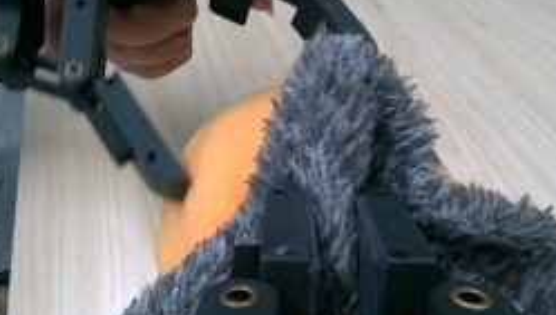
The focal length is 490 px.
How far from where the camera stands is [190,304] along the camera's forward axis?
0.304 ft

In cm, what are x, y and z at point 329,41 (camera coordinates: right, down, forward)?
(1.3, -2.9, 12.3)

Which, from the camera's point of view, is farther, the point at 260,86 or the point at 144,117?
the point at 260,86

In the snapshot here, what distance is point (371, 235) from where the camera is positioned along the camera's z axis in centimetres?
8.1

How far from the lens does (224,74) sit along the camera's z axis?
14.27 inches

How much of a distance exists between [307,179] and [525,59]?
0.961ft

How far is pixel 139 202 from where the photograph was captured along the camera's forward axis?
283mm

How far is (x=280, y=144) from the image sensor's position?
112mm

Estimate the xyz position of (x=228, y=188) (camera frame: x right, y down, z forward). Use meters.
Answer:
(-0.014, 0.009, 0.140)

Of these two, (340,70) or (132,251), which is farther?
(132,251)

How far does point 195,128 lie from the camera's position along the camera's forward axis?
32.4 cm

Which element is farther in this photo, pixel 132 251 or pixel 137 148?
pixel 132 251

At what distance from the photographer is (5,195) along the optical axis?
1.25 metres

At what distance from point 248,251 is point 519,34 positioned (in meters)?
0.34

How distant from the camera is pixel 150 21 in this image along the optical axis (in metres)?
0.20

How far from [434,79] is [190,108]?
0.17m

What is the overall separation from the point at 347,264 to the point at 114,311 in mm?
182

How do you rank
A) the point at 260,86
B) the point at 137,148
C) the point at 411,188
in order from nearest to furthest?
the point at 411,188
the point at 137,148
the point at 260,86

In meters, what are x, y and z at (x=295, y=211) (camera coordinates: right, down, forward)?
(0.003, 0.010, 0.088)

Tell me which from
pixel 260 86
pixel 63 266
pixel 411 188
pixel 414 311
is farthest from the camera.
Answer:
pixel 260 86

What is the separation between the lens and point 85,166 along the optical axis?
310mm

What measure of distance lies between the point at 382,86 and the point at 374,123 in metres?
0.01

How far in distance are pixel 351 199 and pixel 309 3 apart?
112 millimetres
